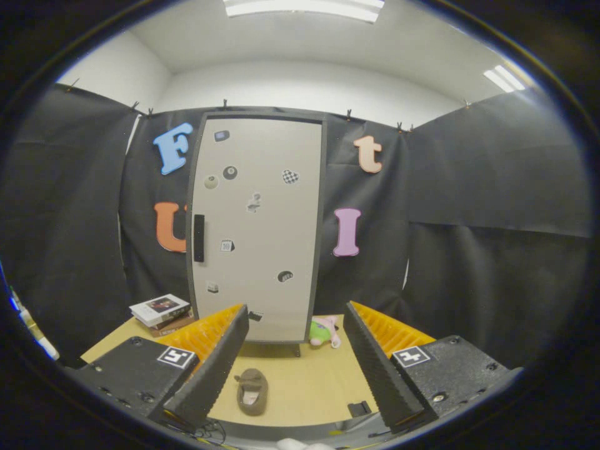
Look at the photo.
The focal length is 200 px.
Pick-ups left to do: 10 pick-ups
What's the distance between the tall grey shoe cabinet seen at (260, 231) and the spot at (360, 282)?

approx. 39.4 in

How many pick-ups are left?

There are 10 pick-ups left to do.

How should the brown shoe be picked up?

Gently grip it by its sides.

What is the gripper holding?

Nothing, it's empty.

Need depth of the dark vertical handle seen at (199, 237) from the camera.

approx. 20.2 in

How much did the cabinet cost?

Can't tell from a photo.

